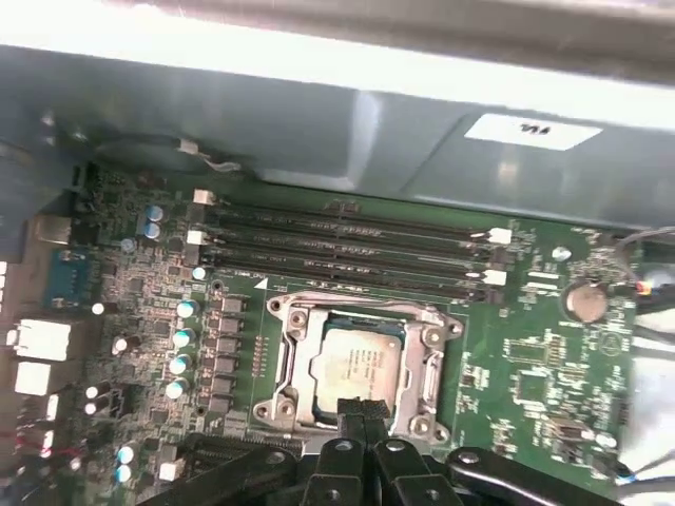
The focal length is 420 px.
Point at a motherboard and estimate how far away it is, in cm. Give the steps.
Location: (254, 303)
Opposite edges: (102, 336), (629, 359)
Apparent span = sqrt((629 - 102)^2 + (359 - 336)^2) = 528 px
Physical span ≈ 28.5 cm
Distance = focal length * physical span / apparent span = 420 * 28.5 / 528 = 22.7 cm
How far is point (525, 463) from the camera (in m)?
0.22
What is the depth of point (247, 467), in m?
0.10
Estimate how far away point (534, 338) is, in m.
0.22
